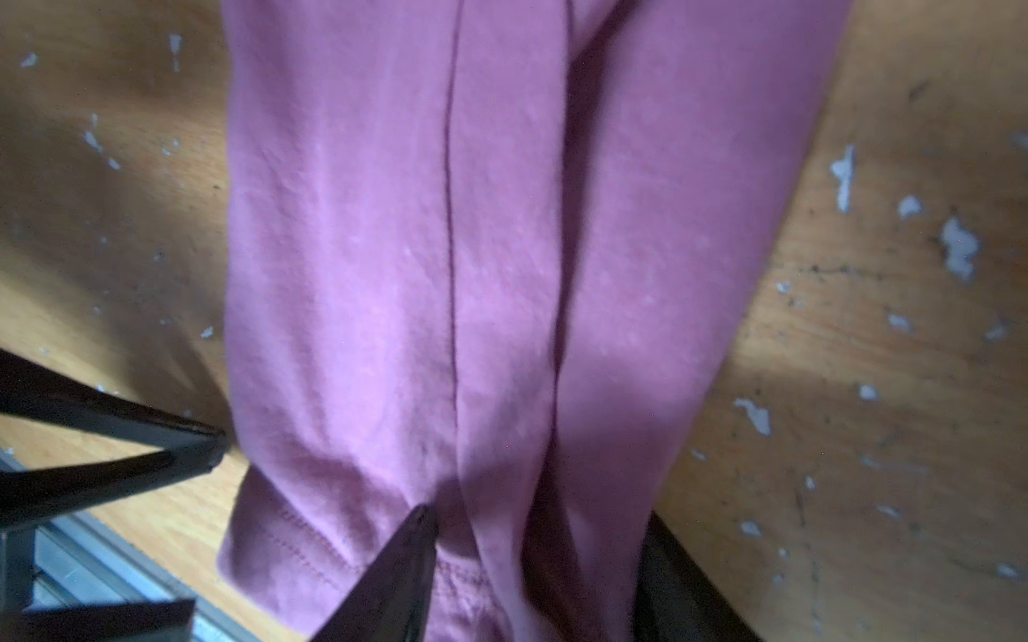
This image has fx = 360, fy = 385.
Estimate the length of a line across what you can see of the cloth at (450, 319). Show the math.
Physical size ≈ 14.9 cm
Edges: (226, 318), (738, 321)
Size in the image = √((738 - 226)² + (321 - 318)²) = 512 px
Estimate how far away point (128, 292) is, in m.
0.147
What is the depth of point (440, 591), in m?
0.102
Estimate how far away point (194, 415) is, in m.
0.143
